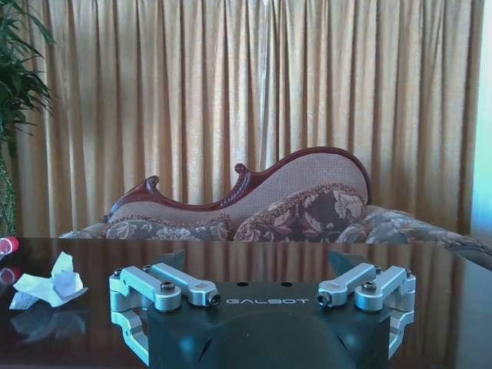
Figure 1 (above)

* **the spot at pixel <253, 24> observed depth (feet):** 7.6
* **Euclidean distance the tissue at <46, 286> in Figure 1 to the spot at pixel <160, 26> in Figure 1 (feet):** 8.0
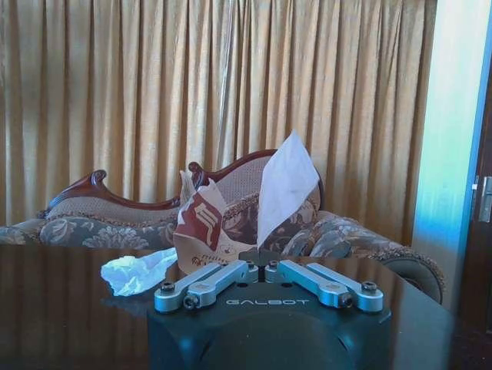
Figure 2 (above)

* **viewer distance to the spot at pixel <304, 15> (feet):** 7.6
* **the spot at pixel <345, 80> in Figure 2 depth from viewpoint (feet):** 7.8
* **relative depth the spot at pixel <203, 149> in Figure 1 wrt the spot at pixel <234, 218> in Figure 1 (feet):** 2.0
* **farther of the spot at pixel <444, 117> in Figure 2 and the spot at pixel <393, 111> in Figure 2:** spot at pixel <393, 111> in Figure 2
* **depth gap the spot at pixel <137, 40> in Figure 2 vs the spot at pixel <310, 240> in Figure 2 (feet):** 3.0
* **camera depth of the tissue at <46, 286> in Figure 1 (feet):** 1.3
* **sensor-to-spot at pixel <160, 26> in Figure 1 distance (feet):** 7.7
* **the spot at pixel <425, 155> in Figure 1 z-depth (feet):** 7.8
